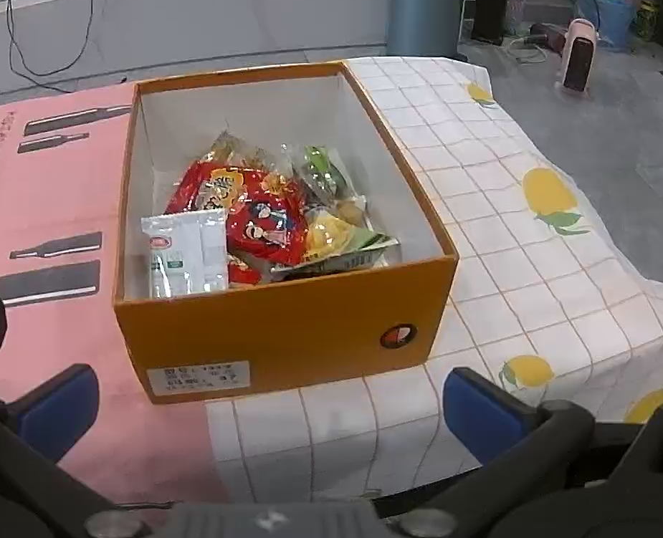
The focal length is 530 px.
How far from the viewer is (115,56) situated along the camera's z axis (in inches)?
60.81

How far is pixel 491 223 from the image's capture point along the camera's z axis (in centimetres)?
51.5

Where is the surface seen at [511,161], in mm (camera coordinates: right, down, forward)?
(210, -121, 589)

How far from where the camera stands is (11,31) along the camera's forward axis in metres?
1.365

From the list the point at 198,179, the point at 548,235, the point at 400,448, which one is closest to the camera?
the point at 400,448

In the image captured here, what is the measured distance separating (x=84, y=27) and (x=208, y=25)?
15.92 inches

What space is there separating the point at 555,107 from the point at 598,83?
354 millimetres

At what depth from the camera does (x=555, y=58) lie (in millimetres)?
1829

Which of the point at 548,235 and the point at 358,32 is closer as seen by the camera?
the point at 548,235

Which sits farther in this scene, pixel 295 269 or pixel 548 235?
pixel 548 235

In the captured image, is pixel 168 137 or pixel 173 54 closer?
pixel 168 137

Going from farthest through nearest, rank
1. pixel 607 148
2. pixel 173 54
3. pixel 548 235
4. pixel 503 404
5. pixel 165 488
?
pixel 173 54 > pixel 607 148 > pixel 548 235 > pixel 165 488 > pixel 503 404

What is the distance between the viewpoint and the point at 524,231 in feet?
1.661

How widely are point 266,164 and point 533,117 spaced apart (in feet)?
4.049

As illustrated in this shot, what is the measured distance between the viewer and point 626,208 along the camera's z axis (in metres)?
1.216

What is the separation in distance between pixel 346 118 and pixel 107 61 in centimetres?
136.4

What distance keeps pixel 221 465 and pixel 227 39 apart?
156.6 cm

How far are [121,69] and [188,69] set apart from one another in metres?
0.225

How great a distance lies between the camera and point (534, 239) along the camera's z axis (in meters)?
0.500

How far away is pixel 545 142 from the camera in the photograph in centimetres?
139.6

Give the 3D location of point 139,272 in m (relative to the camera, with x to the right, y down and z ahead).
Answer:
(-0.128, 0.003, 0.343)

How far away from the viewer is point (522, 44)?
1886 mm

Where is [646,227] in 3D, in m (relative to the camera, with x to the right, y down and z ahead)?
(0.787, -0.092, 1.169)
